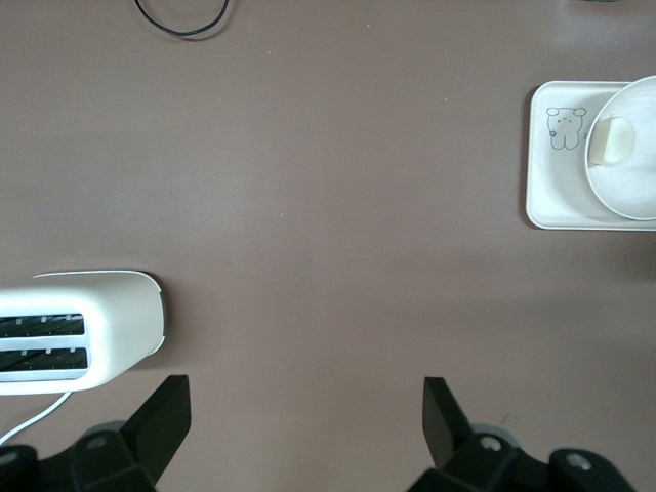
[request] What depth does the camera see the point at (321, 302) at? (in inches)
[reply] Depth: 24.5 in.
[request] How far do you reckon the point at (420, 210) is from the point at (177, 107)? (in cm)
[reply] About 40.2 cm, straight-line.
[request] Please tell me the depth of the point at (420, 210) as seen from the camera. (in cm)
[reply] Estimated at 61.1 cm.
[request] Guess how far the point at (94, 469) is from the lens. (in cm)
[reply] Looks like 9.2 cm.
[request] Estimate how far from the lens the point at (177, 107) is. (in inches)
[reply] 23.6 in or so.
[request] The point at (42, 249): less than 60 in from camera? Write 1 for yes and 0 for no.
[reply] 1
